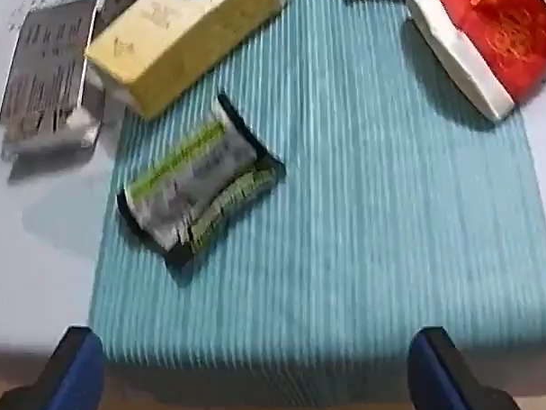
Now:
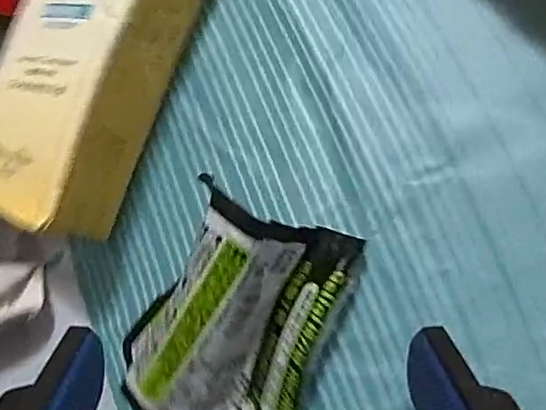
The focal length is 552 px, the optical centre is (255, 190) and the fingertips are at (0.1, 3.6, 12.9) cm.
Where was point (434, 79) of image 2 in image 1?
[366, 104]
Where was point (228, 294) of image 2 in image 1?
[207, 149]
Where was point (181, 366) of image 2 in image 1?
[162, 180]
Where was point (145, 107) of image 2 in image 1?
[205, 60]
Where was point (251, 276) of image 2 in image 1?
[222, 146]
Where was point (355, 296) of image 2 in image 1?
[271, 192]
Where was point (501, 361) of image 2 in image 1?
[338, 256]
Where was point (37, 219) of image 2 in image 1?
[126, 78]
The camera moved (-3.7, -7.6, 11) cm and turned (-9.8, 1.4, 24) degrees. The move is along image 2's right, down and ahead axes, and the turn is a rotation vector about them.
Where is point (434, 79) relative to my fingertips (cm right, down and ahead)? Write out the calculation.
In image 1: (366, 104)
Lens distortion: small
Corrected for the turn = (366, 104) rotated by (9.8, -1.4, -24) degrees = (291, -31)
Disparity in x = 291 - 434 = -143 px
Pixels from centre = 291 - 255 = 36 px
Depth = (focal length * move right - pixels from centre * move ahead) / disparity = (552 * (-3.7) - 36 * 11) / (-143) = (-2042.4 - 396) / (-143) = -2438.4 / (-143) = 17.1 cm
Right of the camera: about 5.8 cm
Down from the camera: about -3.6 cm
Offset = (right, down, depth) - fingertips = (5.8, -3.6, 17.1) - (0.1, 3.6, 12.9) = (5.7, -7.2, 4.2) cm
Would the fingertips close on that exact spot? no
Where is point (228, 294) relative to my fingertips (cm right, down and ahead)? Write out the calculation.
In image 1: (207, 149)
Lens distortion: small
Corrected for the turn = (207, 149) rotated by (9.8, -1.4, -24) degrees = (160, 81)
Disparity in y = 81 - 294 = -213 px
Pixels from centre = 81 - 190 = -109 px
Depth = (focal length * move down - pixels from centre * move ahead) / disparity = (552 * (-7.6) - (-109) * 11) / (-213) = (-4195.2 - (-1199)) / (-213) = -2996.2 / (-213) = 14.1 cm
Right of the camera = (x - centre x) * depth / focal length = (228 - 255) * 14.1 / 552 = -0.7 cm
Down from the camera = (y - centre y) * depth / focal length = (294 - 190) * 14.1 / 552 = 2.7 cm
Offset = (right, down, depth) - fingertips = (-0.7, 2.7, 14.1) - (0.1, 3.6, 12.9) = (-0.8, -0.9, 1.2) cm
Would the fingertips close on that exact spot? maybe
